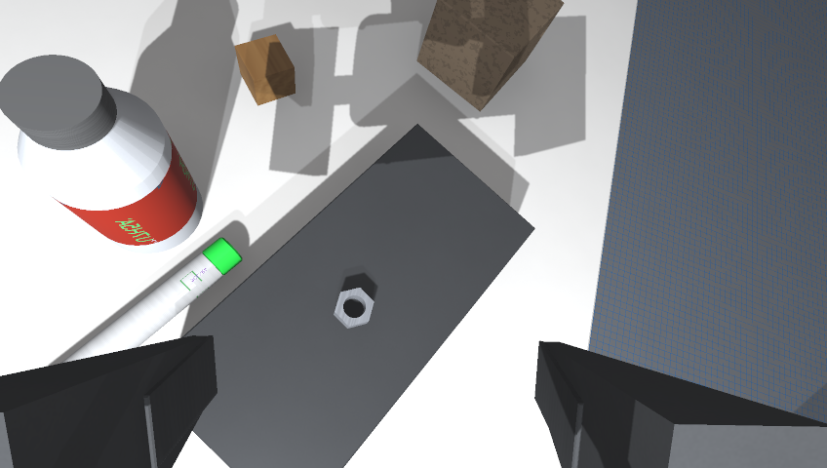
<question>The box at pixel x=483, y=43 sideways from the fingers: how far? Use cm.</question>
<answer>Right 5.2 cm.</answer>
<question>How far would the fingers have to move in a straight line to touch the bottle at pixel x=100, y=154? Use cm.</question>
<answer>12.9 cm.</answer>
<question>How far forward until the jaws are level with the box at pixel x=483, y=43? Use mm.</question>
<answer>173 mm.</answer>
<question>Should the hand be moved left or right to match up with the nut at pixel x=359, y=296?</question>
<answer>Left.</answer>
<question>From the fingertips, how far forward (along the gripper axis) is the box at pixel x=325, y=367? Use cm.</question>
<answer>6.7 cm.</answer>
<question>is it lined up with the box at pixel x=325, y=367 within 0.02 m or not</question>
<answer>No.</answer>
